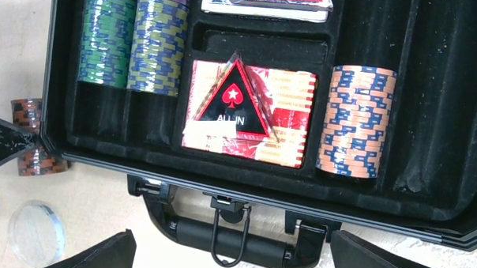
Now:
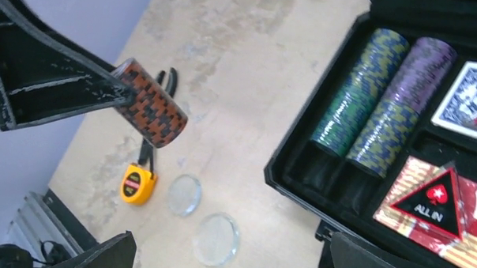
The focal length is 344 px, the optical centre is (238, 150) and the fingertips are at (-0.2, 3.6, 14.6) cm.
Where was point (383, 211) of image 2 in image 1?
[188, 135]
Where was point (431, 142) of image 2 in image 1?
[213, 33]
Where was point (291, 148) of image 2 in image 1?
[63, 99]
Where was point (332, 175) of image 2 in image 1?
[123, 113]
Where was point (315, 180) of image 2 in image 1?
[112, 122]
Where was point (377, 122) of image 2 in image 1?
[141, 31]
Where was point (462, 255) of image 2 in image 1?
[274, 151]
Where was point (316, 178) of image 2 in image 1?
[112, 119]
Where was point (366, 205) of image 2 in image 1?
[172, 133]
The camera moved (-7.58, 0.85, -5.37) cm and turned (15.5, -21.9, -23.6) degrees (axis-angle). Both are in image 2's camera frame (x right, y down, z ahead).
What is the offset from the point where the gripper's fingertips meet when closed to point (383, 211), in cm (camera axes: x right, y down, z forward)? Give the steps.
Match in image 1: (188, 135)
Lens distortion: small
With the camera's turn undone = (188, 135) rotated by (-15.5, 21.9, 23.6) degrees = (310, 237)
Shift in x = 310 - 383 = -73 px
Pixels from centre = 310 - 238 = 72 px
Depth = (focal length × move right - pixels from centre × move ahead) / shift = (344 × (-7.58) - 72 × (-5.37)) / (-73) = (-2607.52 - (-386.64)) / (-73) = -2220.88 / (-73) = 30.4 cm
Right of the camera = (x - centre x) × depth / focal length = (383 - 238) × 30.4 / 344 = 12.8 cm
Down from the camera = (y - centre y) × depth / focal length = (211 - 150) × 30.4 / 344 = 5.4 cm
From the fingertips = (right, down, depth) - fingertips = (12.8, 5.4, 30.4) - (-0.2, 3.6, 14.6) = (13.0, 1.8, 15.8) cm
Between the fingers? no
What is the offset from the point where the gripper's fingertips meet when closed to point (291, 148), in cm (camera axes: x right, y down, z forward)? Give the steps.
Match in image 1: (63, 99)
Lens distortion: small
With the camera's turn undone = (63, 99) rotated by (-15.5, 21.9, 23.6) degrees = (219, 159)
Shift in x = 219 - 291 = -72 px
Pixels from centre = 219 - 238 = -19 px
Depth = (focal length × move right - pixels from centre × move ahead) / shift = (344 × (-7.58) - (-19) × (-5.37)) / (-72) = (-2607.52 - 102.03) / (-72) = -2709.55 / (-72) = 37.6 cm
Right of the camera = (x - centre x) × depth / focal length = (291 - 238) × 37.6 / 344 = 5.8 cm
Down from the camera = (y - centre y) × depth / focal length = (148 - 150) × 37.6 / 344 = -0.2 cm
From the fingertips = (right, down, depth) - fingertips = (5.8, -0.2, 37.6) - (-0.2, 3.6, 14.6) = (6.0, -3.8, 23.0) cm
Between the fingers? no
